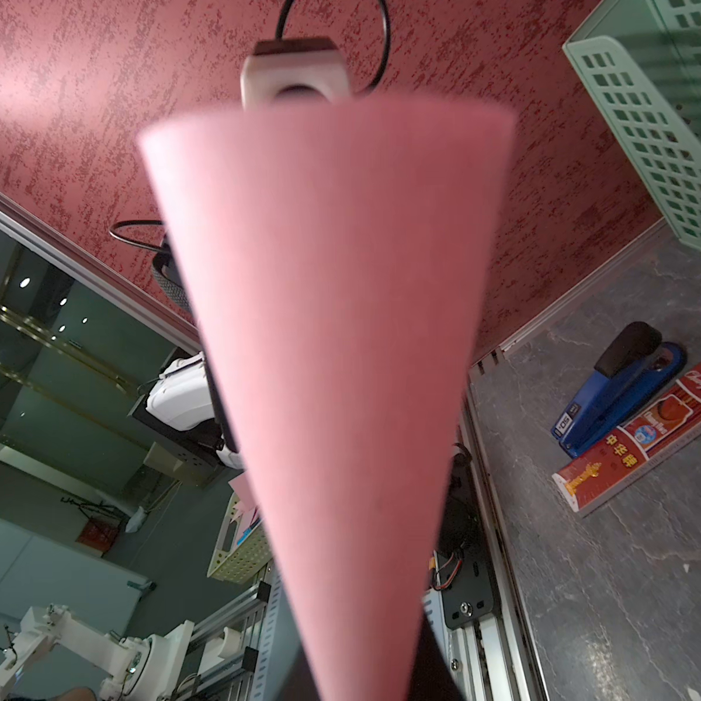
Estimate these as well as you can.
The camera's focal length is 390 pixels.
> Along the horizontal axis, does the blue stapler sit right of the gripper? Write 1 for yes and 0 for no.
1
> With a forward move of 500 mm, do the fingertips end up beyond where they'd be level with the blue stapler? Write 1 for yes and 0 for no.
1
